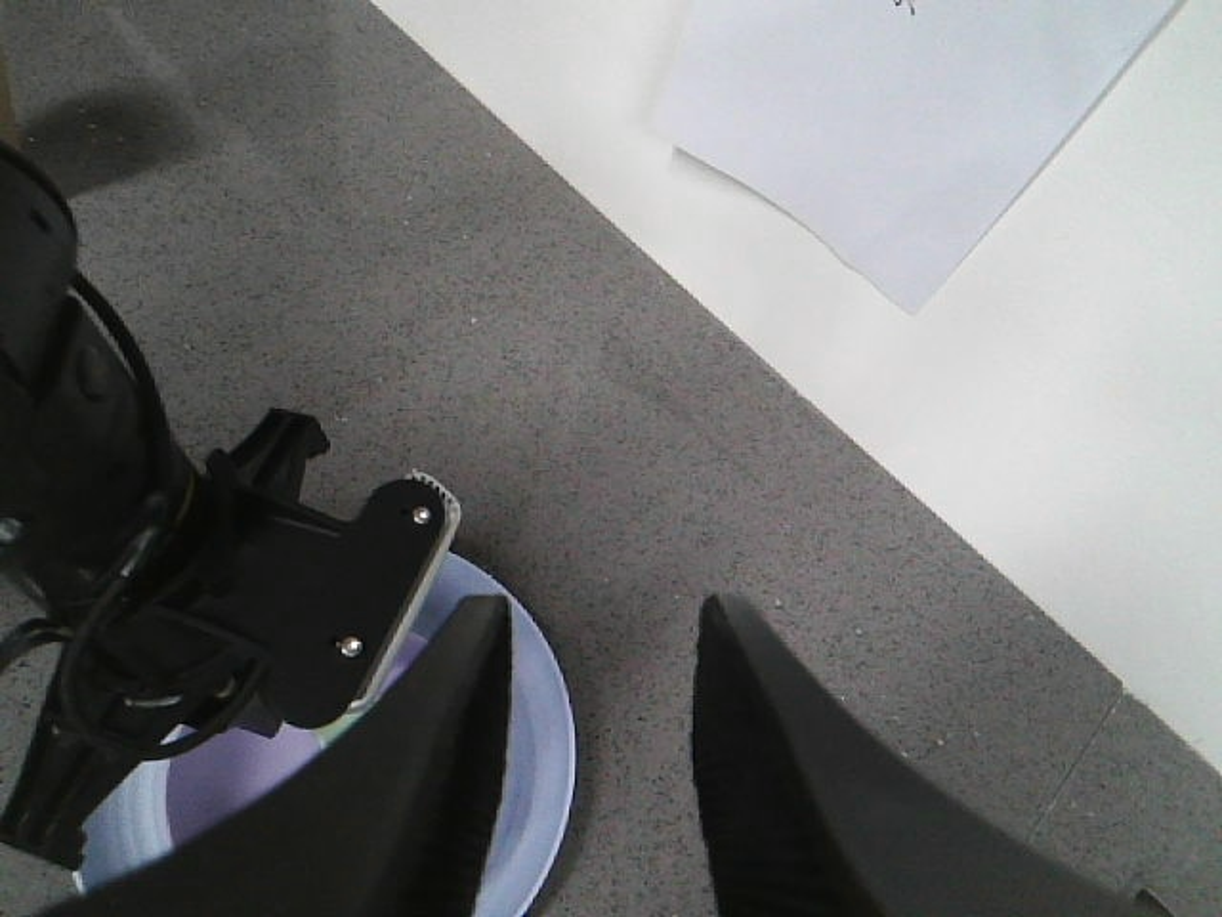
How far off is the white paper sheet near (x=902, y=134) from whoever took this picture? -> about 519 mm
